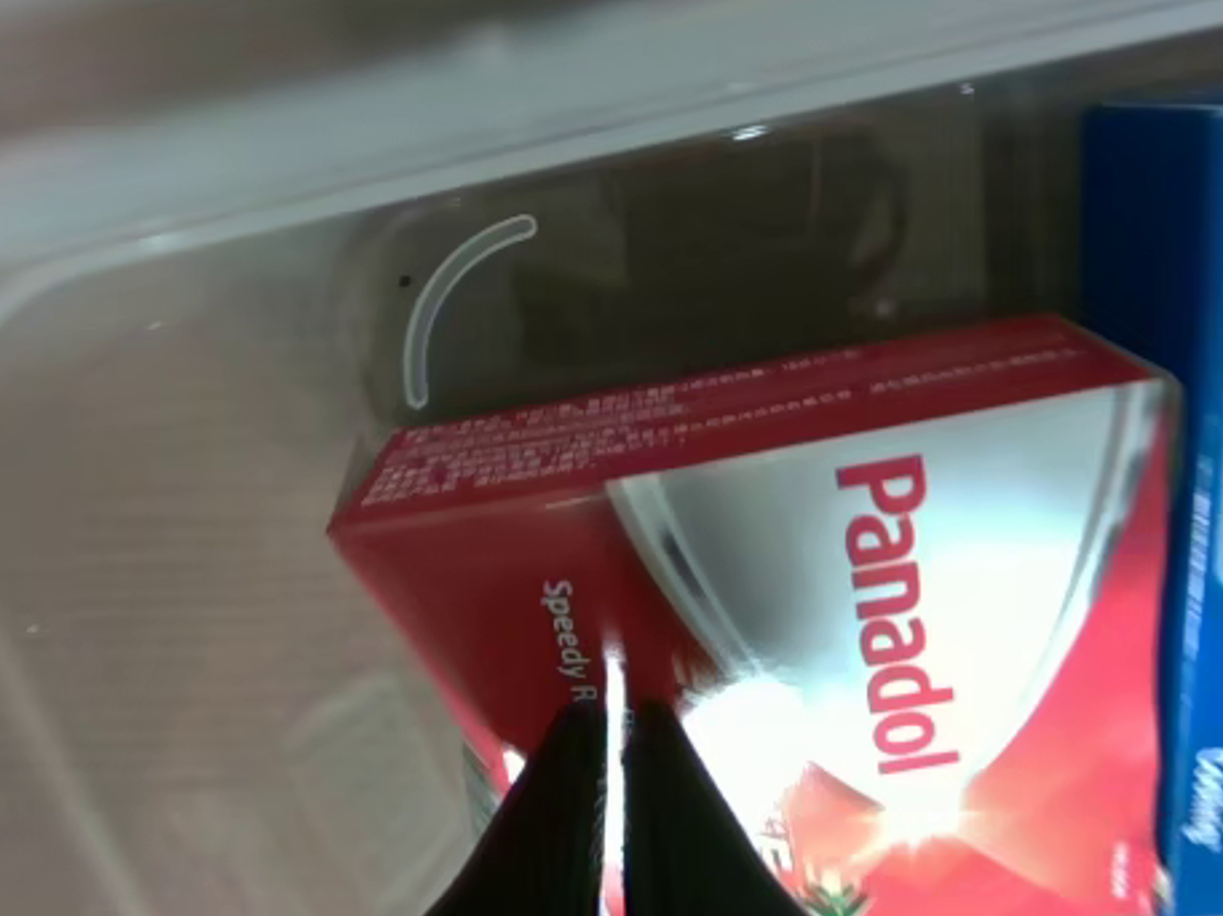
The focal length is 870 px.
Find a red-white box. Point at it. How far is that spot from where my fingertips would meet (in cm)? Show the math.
Where the fingertips would meet: at (585, 744), depth ≈ 9.5 cm
Red-white box: at (841, 531), depth ≈ 8.7 cm
Ahead = object depth - fingertip depth = 8.7 - 9.5 = -0.8 cm
Right of the fingertips ≈ 2.6 cm
Down from the fingertips ≈ -2.4 cm
Total distance = √(ahead² + right² + down²) = √((-0.8)² + 2.6² + (-2.4)²) = 3.6 cm
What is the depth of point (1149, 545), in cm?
8.8
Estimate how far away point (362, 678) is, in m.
0.143
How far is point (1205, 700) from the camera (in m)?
0.093
